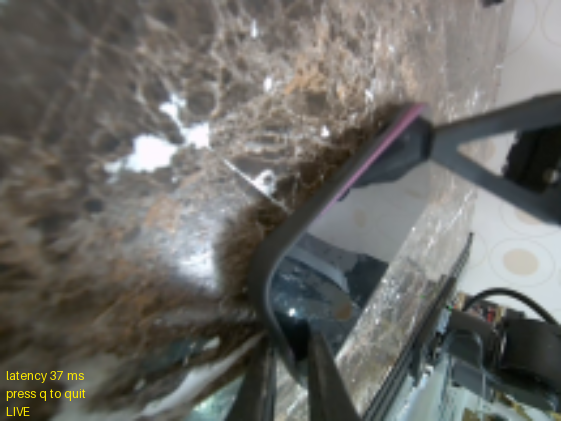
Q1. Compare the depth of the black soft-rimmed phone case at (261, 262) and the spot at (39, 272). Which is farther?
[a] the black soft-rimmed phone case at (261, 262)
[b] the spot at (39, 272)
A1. a

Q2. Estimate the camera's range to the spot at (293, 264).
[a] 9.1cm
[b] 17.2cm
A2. a

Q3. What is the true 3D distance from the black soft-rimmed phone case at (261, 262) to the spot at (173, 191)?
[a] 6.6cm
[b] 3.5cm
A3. b

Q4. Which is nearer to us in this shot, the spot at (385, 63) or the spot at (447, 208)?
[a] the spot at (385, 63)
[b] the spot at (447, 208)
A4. a

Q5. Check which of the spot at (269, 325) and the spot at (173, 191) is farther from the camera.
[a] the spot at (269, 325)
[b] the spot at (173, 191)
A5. a

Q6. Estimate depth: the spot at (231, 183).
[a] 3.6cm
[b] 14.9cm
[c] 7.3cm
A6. c

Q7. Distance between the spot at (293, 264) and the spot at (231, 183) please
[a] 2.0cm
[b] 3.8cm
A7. b

